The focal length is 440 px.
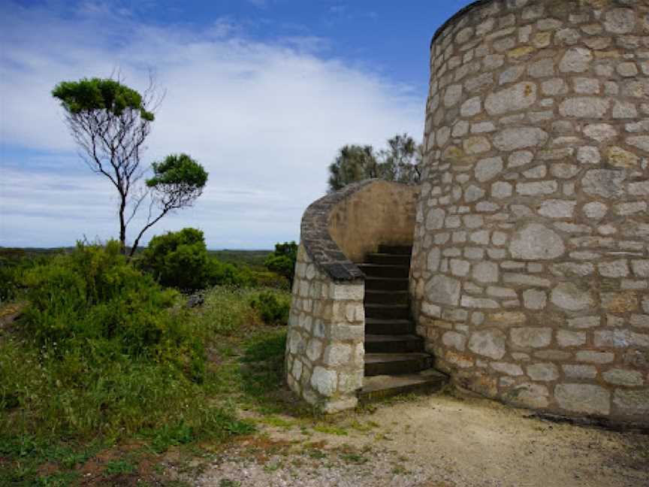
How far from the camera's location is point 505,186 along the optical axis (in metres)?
4.38

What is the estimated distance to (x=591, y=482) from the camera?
2.94 meters

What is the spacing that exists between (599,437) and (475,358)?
118cm

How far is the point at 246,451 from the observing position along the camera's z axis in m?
3.24

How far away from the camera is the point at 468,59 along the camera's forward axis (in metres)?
4.80

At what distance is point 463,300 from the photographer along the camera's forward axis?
15.0 feet

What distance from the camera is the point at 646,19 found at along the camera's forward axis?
404cm

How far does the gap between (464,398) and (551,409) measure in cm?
79

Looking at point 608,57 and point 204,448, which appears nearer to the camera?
point 204,448

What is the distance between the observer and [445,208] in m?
4.94

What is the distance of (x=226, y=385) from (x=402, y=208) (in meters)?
4.13

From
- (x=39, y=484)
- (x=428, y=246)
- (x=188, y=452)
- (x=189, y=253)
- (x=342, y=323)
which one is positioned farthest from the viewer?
(x=189, y=253)

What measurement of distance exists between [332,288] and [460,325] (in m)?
1.55

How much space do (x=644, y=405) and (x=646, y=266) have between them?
1207 mm

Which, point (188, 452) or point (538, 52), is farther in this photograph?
point (538, 52)

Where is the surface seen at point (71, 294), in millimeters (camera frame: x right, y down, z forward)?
(-2987, 608, 5168)

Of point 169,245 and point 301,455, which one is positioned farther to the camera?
point 169,245

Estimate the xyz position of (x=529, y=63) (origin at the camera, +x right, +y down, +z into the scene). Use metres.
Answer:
(2.03, -1.77, 4.31)

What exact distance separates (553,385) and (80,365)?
4410mm

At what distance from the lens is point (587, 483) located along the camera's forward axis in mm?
2922

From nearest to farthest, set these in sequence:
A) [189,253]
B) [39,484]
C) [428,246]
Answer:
[39,484] → [428,246] → [189,253]

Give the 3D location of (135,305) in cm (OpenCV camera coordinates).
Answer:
(-228, 75, 527)

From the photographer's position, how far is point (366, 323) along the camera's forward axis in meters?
5.26
